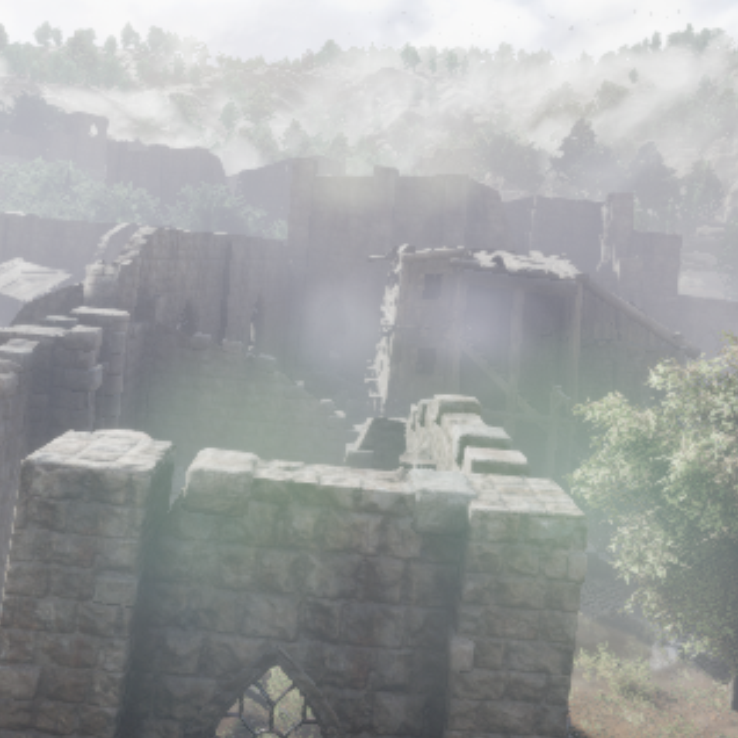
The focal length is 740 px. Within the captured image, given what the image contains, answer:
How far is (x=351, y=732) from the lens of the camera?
29.3 ft

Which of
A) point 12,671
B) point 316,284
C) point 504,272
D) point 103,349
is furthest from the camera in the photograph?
point 316,284

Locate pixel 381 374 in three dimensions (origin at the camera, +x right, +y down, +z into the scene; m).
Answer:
(0.60, 0.03, 31.92)

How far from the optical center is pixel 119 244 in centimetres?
4309

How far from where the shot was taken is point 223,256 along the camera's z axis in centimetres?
3393

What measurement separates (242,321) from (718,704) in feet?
84.7

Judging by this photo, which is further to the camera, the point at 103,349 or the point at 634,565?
the point at 103,349

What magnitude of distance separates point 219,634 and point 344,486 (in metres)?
2.04

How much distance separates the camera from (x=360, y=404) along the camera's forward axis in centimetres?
4002

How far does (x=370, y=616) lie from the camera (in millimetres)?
8739

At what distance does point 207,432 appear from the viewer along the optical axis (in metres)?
27.9

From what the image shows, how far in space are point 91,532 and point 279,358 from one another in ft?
117

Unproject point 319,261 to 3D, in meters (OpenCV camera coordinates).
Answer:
(-2.92, -6.65, 44.07)

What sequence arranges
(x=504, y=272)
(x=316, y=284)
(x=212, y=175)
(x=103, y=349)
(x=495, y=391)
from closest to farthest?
(x=103, y=349) < (x=504, y=272) < (x=495, y=391) < (x=316, y=284) < (x=212, y=175)

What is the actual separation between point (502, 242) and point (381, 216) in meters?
7.17

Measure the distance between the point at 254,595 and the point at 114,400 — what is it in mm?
15572

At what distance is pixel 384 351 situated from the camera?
31452 millimetres

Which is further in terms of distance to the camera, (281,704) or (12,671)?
(281,704)

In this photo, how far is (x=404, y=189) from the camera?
139 ft

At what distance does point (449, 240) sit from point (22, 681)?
36296mm

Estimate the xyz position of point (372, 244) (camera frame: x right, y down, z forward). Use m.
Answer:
(0.26, -7.45, 42.92)

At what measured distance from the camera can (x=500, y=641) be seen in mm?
8511

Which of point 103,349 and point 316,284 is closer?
point 103,349
